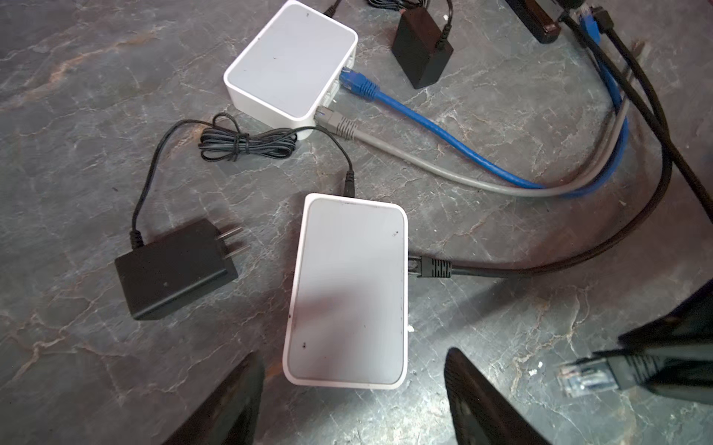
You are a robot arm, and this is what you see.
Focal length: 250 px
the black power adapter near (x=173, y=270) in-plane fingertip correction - 0.096 m to the left; 0.004 m up
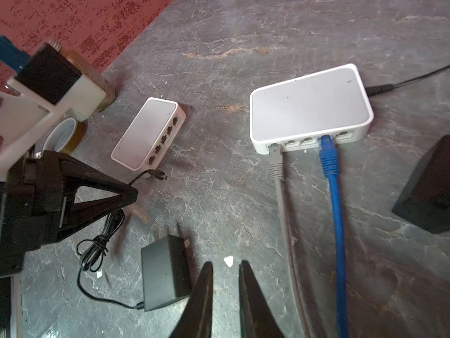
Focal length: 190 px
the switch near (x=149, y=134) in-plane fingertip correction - 0.096 m to the left; 0.006 m up
